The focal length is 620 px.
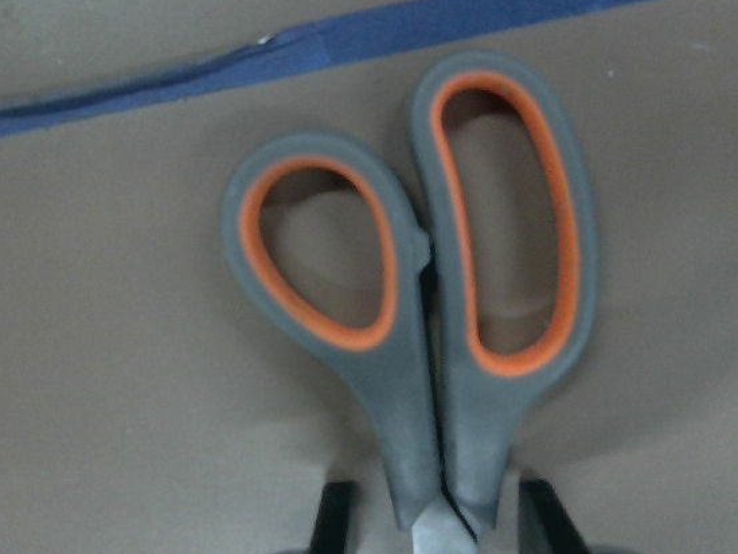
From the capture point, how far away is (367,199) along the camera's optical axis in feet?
0.437

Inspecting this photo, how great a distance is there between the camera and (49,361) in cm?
14.6

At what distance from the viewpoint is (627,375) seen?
0.143 m

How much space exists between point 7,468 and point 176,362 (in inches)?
1.98

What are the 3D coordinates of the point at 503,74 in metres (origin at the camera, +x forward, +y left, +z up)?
(0.128, -0.028, 0.041)

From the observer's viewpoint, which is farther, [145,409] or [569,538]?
[145,409]

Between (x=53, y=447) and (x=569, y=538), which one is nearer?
(x=569, y=538)

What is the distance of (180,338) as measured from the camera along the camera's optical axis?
0.474ft

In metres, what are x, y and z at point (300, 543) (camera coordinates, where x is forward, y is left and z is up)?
(0.152, 0.017, -0.066)

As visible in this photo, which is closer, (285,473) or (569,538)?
(569,538)

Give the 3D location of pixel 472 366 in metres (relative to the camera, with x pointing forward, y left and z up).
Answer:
(0.132, -0.022, -0.019)

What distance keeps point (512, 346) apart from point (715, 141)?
63 mm

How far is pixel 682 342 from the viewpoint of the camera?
142 mm

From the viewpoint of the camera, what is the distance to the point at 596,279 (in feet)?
0.448

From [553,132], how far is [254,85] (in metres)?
0.064

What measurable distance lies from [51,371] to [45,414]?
1.1cm

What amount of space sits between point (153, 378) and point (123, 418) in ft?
0.042

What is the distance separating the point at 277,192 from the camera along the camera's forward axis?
0.139 metres

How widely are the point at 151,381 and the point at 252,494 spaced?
3.6cm

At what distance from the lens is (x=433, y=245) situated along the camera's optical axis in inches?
5.33

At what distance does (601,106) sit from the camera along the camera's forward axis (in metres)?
0.134
